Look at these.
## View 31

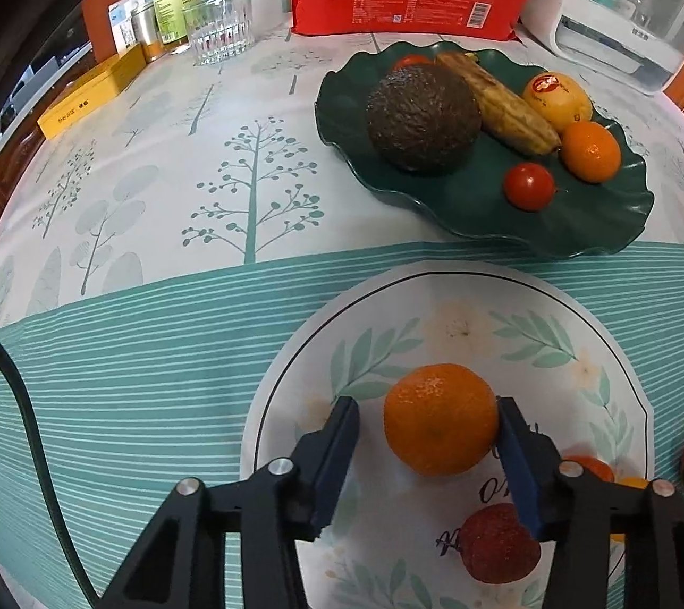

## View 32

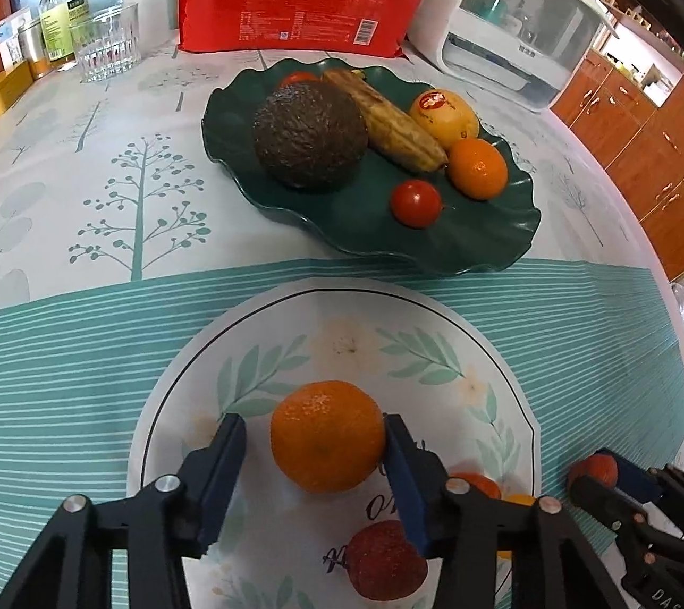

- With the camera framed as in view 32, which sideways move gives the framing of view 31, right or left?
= left
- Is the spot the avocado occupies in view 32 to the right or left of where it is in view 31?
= left
